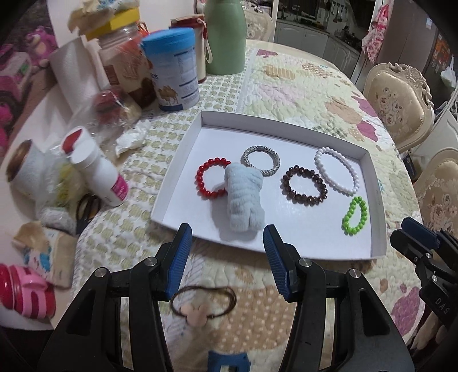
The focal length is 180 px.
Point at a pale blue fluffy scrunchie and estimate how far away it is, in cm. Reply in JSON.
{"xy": [244, 182], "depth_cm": 20.4}
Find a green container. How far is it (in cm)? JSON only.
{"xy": [234, 39], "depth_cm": 34.5}
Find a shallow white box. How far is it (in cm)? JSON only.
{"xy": [215, 134], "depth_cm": 30.7}
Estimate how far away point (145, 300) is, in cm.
5.3
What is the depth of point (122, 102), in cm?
27.8
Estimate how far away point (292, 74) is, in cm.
45.9
